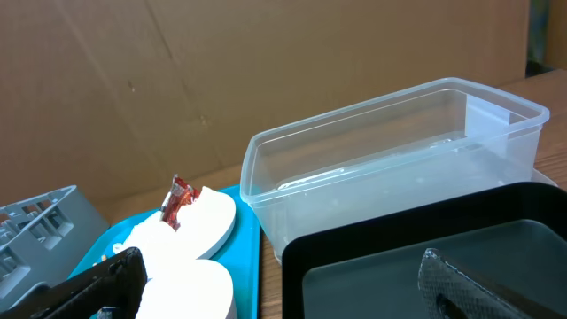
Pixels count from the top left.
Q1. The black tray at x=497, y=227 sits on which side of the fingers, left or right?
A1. Right

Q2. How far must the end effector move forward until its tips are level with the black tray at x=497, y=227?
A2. 16.7 cm

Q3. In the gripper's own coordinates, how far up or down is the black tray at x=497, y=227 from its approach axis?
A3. Down 11.5 cm

